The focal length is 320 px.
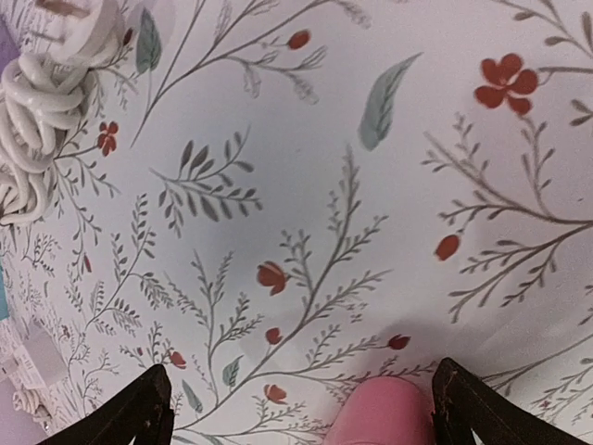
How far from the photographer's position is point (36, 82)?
0.10 metres

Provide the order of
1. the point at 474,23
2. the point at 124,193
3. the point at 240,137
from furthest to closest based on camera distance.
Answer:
the point at 124,193 → the point at 240,137 → the point at 474,23

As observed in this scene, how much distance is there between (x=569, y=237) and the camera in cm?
7.0

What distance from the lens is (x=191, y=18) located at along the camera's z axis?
0.10 meters

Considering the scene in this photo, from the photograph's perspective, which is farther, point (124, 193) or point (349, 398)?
point (124, 193)

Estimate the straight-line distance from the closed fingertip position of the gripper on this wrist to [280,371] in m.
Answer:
0.03

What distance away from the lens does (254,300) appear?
0.12 m

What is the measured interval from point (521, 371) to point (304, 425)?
0.09 meters

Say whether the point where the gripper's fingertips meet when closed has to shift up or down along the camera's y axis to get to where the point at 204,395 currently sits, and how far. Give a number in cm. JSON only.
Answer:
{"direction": "down", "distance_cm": 3.8}

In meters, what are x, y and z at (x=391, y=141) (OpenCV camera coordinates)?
(0.027, -0.023, 0.085)

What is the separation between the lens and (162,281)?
5.27 inches

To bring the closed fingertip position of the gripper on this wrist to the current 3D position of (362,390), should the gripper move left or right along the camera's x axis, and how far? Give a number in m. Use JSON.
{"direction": "right", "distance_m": 0.022}

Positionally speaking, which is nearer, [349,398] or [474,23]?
[474,23]

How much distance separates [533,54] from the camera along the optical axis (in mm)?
63

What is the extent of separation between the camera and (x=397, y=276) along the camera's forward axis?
93 millimetres

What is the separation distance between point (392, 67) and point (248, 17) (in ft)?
0.17

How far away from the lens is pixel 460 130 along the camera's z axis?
0.254 feet

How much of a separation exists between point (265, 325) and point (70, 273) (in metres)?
0.15

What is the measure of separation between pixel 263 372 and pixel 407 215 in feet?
0.29

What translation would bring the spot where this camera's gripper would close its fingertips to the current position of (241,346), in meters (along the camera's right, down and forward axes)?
(-0.025, 0.000, 0.031)

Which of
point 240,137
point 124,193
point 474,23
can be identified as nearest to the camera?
point 474,23

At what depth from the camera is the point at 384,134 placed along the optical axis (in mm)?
86

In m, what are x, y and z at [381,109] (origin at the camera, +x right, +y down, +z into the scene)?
(0.024, -0.032, 0.085)

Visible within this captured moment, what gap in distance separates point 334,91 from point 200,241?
0.07 m

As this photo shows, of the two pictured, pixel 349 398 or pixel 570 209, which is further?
pixel 349 398

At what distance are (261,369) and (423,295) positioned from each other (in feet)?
0.24

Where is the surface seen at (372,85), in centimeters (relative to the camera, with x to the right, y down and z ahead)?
(2.2, -3.9, 8.4)
